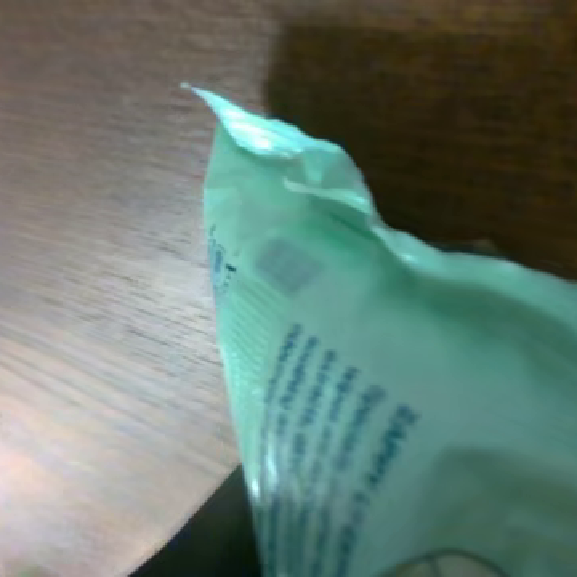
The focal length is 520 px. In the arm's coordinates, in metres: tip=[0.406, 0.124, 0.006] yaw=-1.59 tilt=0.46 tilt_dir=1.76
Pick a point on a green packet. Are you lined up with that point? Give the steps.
Green packet: at (507, 422)
Spot straight below the gripper: (398, 423)
Gap right in the image ~ 0.023 m
Gap up in the image ~ 0.032 m
Image right, in the arm's axes = (cos(yaw), sin(yaw)) = (cos(-1.59), sin(-1.59)) = (-0.019, -1.000)
Image up, in the arm's axes = (-sin(yaw), cos(yaw)) = (1.000, -0.019)
Move = gap right * image right + gap up * image up = 0.023 * (-0.019, -1.000) + 0.032 * (1.000, -0.019) = (0.032, -0.024) m
New position = tip + move = (0.406, 0.124) + (0.032, -0.024) = (0.438, 0.100) m
Length of the move = sqrt(0.032**2 + (-0.024)**2) = 0.040 m
Lined up (within 0.02 m)? 0.040 >= 0.02, so no
